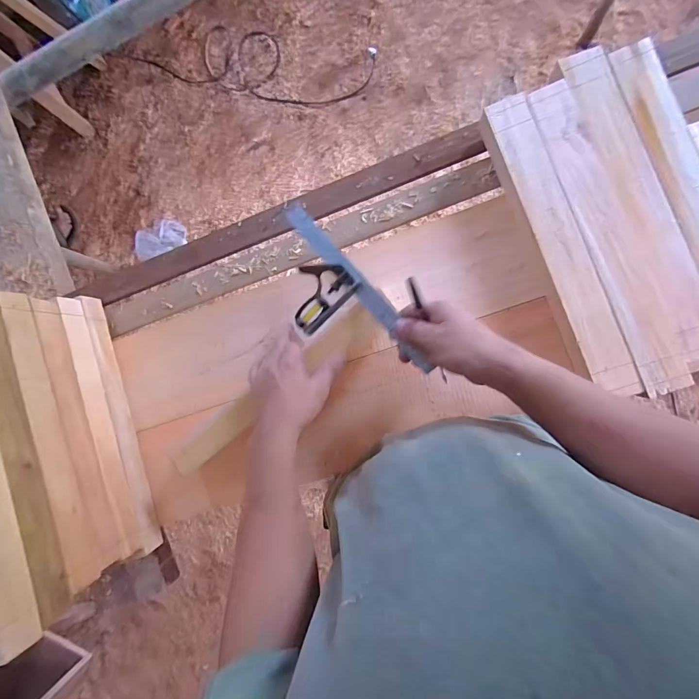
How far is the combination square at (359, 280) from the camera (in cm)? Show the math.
Endpoints: (289, 206), (433, 369)
True span ≈ 28.1 cm
Span in the image = √((433 - 289)² + (369 - 206)²) = 217 px
Focal length ≈ 360 px
Depth = focal length × true span / span in the image = 360 × 28.1 / 217 = 46.6 cm
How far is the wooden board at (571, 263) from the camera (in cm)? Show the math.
Endpoints: (497, 103), (615, 391)
True span ≈ 40.1 cm
Span in the image = √((615 - 497)² + (391 - 103)²) = 311 px
Depth = focal length × true span / span in the image = 360 × 40.1 / 311 = 46.4 cm
